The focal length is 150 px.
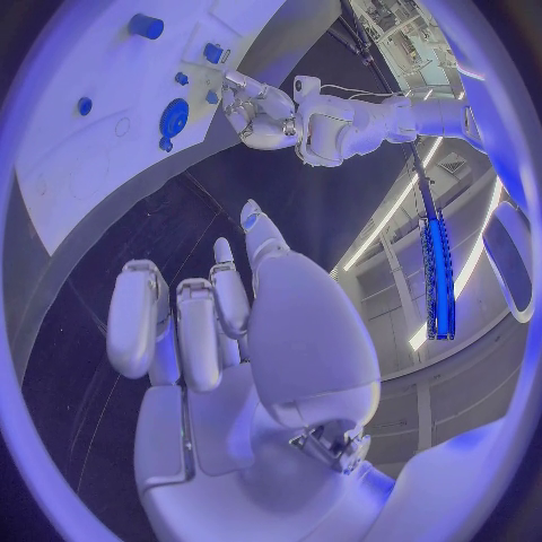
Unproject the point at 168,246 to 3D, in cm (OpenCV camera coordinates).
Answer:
(-51.9, -10.5, 71.9)

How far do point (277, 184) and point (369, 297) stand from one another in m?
2.577

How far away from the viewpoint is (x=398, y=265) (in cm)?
193.2

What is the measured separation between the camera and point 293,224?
116.3 centimetres

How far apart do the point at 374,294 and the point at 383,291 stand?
18.0cm

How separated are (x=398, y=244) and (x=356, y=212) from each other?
2282mm

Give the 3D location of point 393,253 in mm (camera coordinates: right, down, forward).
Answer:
(2238, -247, 2102)

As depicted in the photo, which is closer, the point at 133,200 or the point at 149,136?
the point at 149,136

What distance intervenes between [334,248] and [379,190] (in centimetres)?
59.8

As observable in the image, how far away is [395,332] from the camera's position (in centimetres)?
199.5

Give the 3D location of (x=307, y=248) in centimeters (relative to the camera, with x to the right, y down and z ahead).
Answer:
(35.8, -15.1, 125.7)

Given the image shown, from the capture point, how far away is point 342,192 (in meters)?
1.051

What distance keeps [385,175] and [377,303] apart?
7.121 ft

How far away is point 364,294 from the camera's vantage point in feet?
8.585

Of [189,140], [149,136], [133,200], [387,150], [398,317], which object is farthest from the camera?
[398,317]

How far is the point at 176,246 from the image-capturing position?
0.748m

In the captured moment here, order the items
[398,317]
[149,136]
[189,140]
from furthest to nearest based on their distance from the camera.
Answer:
[398,317] > [189,140] > [149,136]

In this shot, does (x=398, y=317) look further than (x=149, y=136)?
Yes

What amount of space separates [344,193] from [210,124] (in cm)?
108.4

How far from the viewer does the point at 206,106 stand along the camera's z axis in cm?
24.5

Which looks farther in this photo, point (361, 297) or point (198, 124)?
point (361, 297)

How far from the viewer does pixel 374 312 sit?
2.466 metres

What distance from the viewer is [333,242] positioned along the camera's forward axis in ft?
4.047
